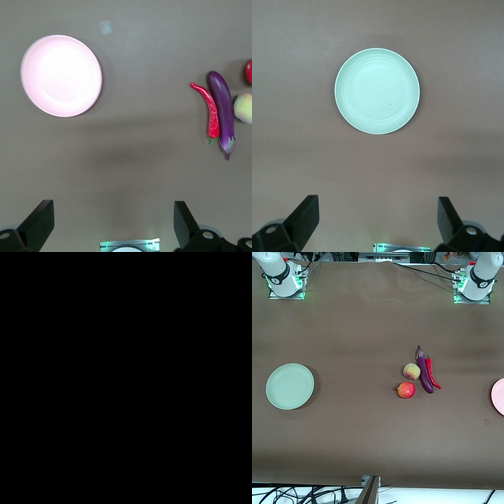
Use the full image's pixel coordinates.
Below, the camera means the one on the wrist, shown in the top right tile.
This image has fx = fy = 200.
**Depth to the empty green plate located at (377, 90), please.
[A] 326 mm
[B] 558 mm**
B

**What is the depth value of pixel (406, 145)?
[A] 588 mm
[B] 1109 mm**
A

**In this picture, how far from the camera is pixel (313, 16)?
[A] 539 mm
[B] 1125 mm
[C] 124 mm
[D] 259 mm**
A

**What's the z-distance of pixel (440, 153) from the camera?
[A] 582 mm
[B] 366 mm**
A

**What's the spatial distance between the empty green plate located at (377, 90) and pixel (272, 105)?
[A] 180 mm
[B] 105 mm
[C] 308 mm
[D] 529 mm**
C

